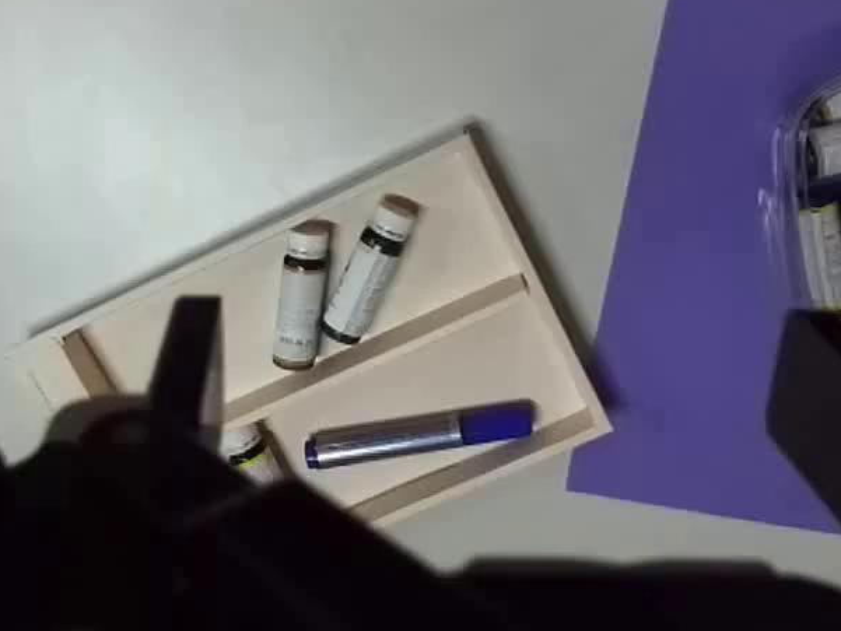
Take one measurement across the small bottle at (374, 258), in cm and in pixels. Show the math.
Physical size ~ 8.5 cm
Edge pixels: (336, 341), (403, 198)
Apparent size = sqrt((403 - 336)**2 + (341 - 198)**2) = 158 px
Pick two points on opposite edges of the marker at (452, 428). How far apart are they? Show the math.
Physical size ~ 13.0 cm
Edge pixels: (304, 452), (534, 415)
Apparent size = sqrt((534 - 304)**2 + (452 - 415)**2) = 233 px
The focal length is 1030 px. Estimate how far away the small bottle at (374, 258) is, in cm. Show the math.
Depth = focal length * physical size / apparent size = 1030 * 8.5 / 158 = 55.4 cm
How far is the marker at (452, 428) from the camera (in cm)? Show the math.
Depth = focal length * physical size / apparent size = 1030 * 13.0 / 233 = 57.5 cm
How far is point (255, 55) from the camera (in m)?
0.544
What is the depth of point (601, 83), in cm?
53.0
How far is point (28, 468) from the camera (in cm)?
11.8
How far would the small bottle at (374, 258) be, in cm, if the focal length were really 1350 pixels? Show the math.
Depth = focal length * physical size / apparent size = 1350 * 8.5 / 158 = 72.6 cm
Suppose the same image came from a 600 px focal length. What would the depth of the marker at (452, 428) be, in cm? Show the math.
Depth = focal length * physical size / apparent size = 600 * 13.0 / 233 = 33.5 cm
